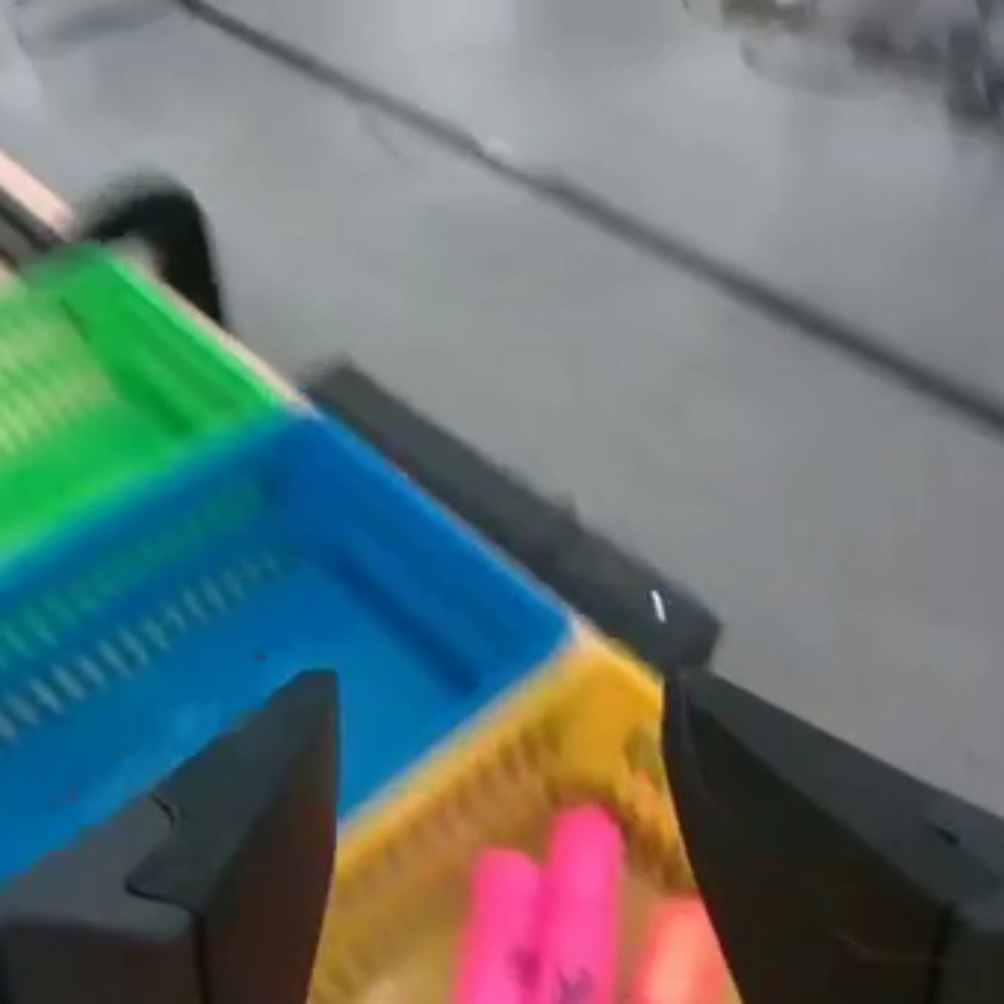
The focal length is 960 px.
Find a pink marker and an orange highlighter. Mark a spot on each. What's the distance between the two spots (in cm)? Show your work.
Pink marker: at (574, 978), depth ≈ 21.0 cm
Orange highlighter: at (680, 972), depth ≈ 21.4 cm
Difference across the image ≈ 2.5 cm
Depth difference = 21.4 - 21.0 = 0.4 cm
Distance = √(difference across the image² + depth difference²) = √(2.5² + 0.4²) = 2.5 cm
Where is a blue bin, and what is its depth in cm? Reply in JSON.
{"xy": [279, 565], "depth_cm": 30.7}
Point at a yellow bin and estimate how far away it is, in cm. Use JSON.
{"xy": [562, 748], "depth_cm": 23.3}
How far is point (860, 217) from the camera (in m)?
2.016
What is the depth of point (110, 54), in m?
2.622
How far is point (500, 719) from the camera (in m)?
0.216
